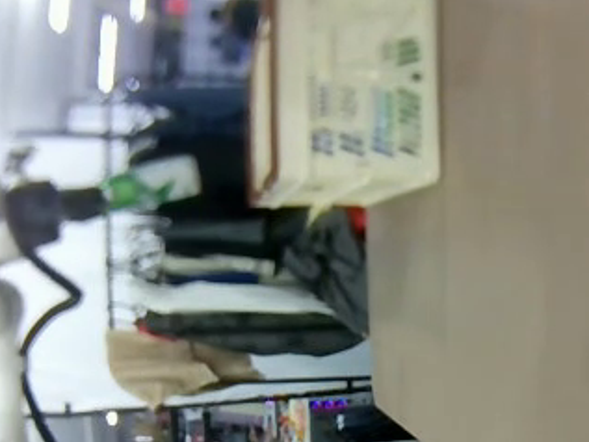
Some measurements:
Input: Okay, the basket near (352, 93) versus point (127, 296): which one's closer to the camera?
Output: basket near (352, 93)
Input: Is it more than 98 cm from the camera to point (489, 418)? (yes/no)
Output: No.
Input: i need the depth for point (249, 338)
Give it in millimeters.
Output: 2069
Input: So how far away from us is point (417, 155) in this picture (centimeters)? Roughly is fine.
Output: 82
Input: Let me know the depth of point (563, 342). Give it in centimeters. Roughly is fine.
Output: 51
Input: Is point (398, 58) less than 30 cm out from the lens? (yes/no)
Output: No.
